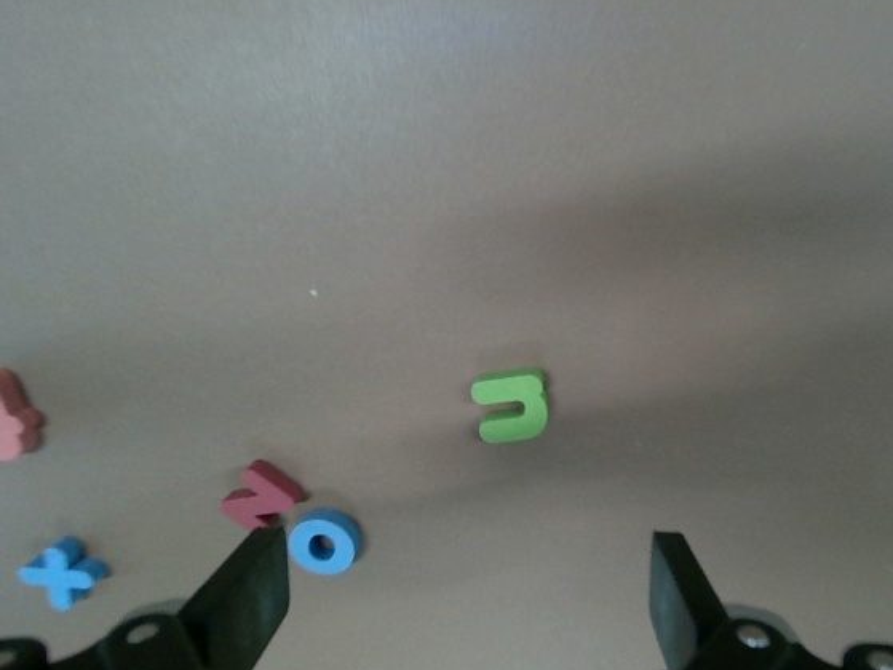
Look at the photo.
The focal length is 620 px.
Q: In this image, how far are the gripper's fingertips from the red letter?
Options: 0.10 m | 0.24 m | 0.16 m | 0.07 m
A: 0.10 m
